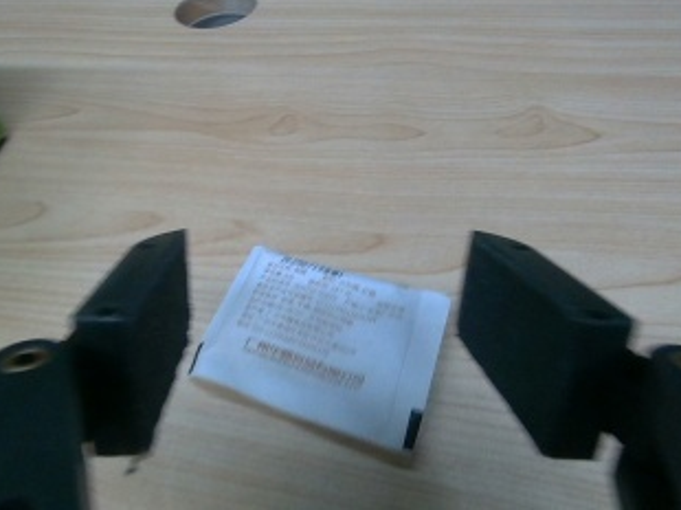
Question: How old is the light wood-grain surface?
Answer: I can't tell from the photo how old the surface is.

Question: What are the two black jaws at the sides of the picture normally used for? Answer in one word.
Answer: Gripping

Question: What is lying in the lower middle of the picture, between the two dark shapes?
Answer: It is a flat white packet with printed text on it.

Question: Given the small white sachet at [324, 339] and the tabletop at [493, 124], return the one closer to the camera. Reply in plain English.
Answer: Depth-wise, of the small white sachet at [324, 339] and the tabletop at [493, 124], the nearer is the small white sachet.

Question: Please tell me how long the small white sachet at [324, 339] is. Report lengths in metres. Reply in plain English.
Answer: The length of the small white sachet at [324, 339] is about 0.065 meters.

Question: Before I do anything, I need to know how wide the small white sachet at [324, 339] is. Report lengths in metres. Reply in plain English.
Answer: The estimated width of the small white sachet at [324, 339] is 0.046 meters.

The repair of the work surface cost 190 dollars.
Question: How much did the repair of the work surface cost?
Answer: The repair cost 190 dollars.

